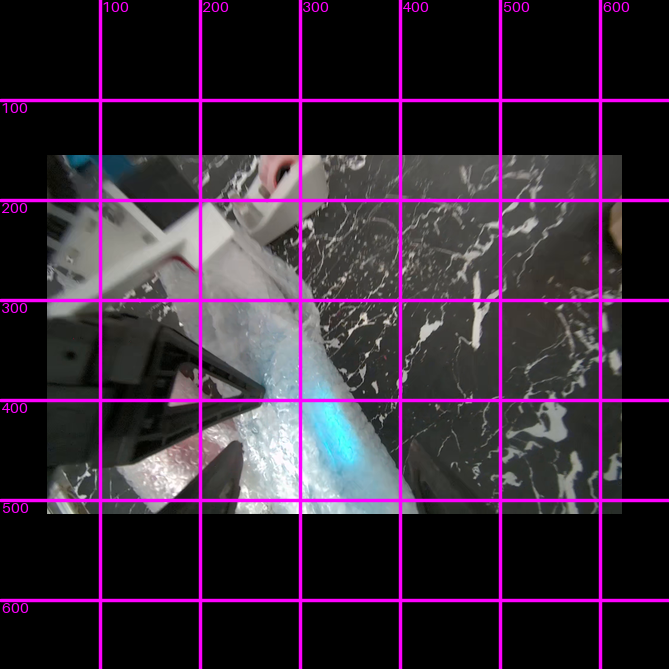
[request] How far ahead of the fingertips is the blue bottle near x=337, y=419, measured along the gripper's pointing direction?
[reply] Around 4.7 cm.
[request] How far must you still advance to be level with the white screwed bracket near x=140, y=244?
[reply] Around 5.3 cm.
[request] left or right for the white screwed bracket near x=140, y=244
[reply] Left.
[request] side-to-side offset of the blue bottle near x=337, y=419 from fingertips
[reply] Right: 0.7 cm.
